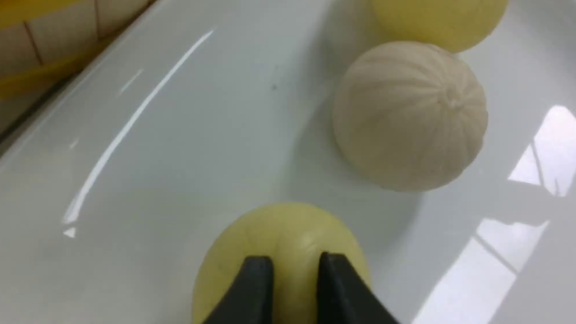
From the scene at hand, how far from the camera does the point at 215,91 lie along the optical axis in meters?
0.172

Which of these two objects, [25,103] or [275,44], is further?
[275,44]

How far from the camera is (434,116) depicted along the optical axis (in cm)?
15.7

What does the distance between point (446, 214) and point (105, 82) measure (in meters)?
0.129

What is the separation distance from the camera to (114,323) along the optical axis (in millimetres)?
149

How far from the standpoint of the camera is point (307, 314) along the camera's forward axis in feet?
0.354

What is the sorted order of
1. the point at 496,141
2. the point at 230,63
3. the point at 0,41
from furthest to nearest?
1. the point at 496,141
2. the point at 230,63
3. the point at 0,41

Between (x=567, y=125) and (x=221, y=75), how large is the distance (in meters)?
0.150

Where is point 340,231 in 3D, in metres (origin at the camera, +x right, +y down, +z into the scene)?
(0.012, 0.016, 0.122)

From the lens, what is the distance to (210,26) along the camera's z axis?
17.1 cm

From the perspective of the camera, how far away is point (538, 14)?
23.0 centimetres

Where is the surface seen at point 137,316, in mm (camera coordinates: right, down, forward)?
(-44, 45, 152)

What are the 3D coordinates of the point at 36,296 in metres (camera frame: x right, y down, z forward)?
(-0.068, 0.037, 0.140)

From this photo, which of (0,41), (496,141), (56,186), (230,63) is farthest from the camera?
(496,141)

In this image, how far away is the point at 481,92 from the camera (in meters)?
0.167

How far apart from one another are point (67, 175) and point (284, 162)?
6.9 cm

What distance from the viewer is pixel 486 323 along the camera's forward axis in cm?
19.5

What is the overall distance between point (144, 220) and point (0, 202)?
1.54 inches

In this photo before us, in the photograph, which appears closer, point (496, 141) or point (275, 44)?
point (275, 44)

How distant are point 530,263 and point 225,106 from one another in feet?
0.437

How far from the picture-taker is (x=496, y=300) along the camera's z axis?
19.8cm

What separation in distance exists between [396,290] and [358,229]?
25mm
